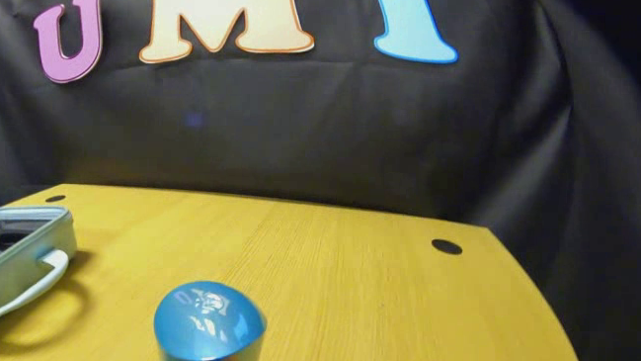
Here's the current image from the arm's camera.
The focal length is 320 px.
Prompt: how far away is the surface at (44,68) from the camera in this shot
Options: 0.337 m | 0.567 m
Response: 0.567 m

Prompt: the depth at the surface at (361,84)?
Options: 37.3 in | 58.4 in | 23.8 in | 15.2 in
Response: 23.8 in

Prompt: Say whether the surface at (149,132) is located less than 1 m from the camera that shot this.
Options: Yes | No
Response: Yes

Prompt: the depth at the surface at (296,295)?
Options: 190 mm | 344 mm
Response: 344 mm

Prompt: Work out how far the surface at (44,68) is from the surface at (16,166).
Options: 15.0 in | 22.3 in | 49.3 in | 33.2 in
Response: 15.0 in

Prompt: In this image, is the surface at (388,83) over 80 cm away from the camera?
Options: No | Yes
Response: No

